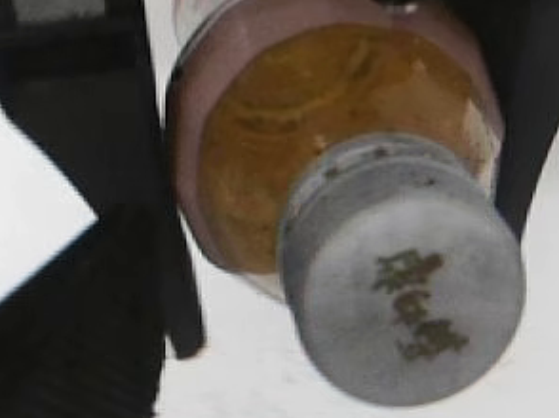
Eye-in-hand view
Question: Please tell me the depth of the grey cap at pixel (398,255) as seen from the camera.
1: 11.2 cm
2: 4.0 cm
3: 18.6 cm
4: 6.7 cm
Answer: 1

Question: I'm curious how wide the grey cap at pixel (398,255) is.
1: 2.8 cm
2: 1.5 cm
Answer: 1

